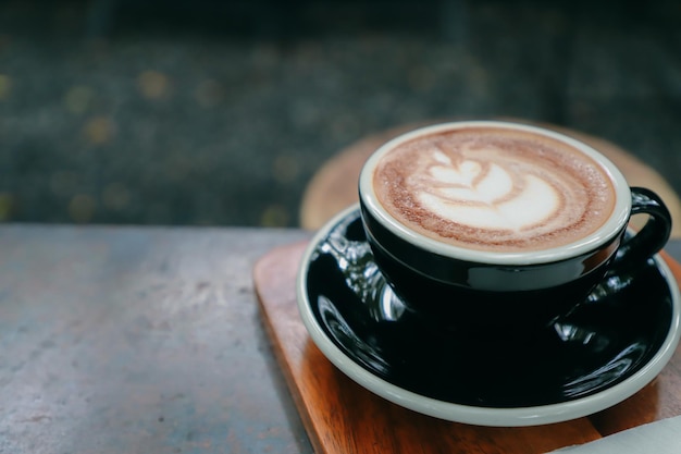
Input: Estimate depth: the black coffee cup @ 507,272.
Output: About 34.0 centimetres
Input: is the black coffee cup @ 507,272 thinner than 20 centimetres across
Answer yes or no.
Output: Yes
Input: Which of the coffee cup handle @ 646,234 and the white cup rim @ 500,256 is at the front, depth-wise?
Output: The white cup rim
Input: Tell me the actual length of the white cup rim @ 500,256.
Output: About 9.6 centimetres
